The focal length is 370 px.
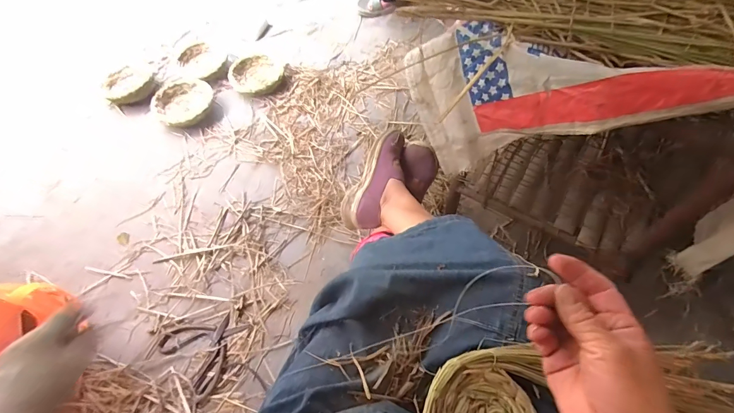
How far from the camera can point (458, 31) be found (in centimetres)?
57.0

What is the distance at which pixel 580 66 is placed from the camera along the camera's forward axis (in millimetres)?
452

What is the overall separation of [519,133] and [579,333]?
14.33 inches

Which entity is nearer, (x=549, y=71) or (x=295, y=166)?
(x=549, y=71)

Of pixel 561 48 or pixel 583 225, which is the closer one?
pixel 561 48

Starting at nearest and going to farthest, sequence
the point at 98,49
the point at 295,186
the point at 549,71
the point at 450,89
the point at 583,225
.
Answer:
the point at 549,71, the point at 450,89, the point at 583,225, the point at 295,186, the point at 98,49

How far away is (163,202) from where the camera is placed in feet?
3.347

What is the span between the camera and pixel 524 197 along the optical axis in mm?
751

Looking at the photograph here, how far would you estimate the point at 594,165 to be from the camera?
77.7cm

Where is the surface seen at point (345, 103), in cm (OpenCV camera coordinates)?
(-7.0, -32.9, 118.1)

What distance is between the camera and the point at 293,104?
46.43 inches

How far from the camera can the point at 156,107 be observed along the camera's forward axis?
114.4 cm

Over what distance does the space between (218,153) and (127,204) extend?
41.3 centimetres

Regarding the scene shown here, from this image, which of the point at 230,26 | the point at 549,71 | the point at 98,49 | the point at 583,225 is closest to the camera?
the point at 549,71

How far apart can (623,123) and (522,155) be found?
1.208ft

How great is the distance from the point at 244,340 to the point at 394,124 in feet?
2.354

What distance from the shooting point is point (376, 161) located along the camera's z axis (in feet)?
2.559

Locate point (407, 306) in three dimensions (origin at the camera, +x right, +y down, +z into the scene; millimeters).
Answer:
(49, 120, 443)

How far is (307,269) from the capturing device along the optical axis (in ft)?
2.921

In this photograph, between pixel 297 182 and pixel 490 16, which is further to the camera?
pixel 297 182

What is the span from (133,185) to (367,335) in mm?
1141

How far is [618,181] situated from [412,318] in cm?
57.7

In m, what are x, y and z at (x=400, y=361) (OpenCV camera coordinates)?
(0.036, 0.170, 0.404)
